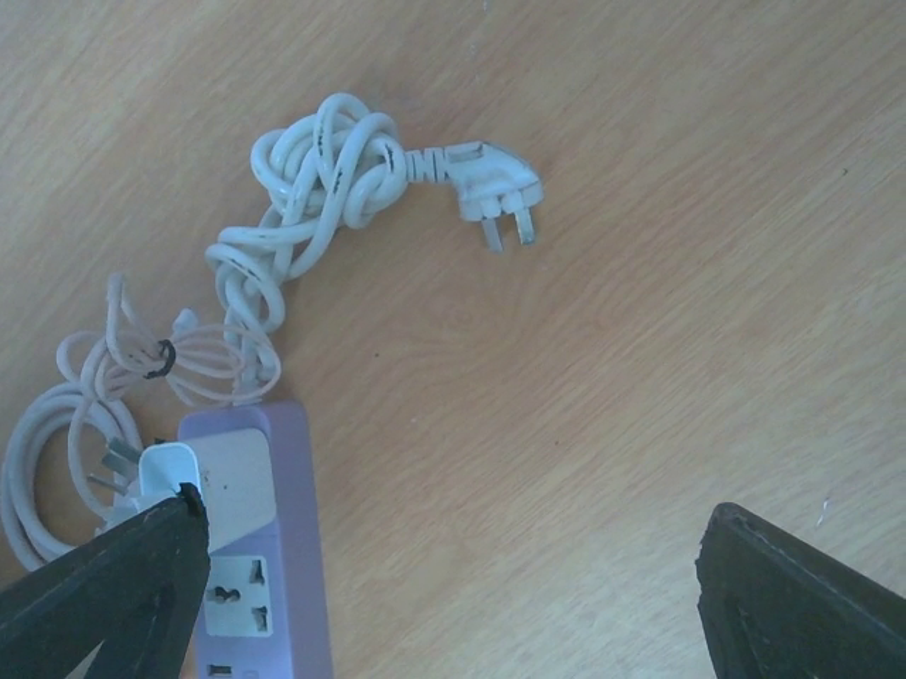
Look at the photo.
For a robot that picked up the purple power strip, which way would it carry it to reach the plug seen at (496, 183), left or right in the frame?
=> right
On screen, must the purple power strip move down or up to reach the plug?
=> up
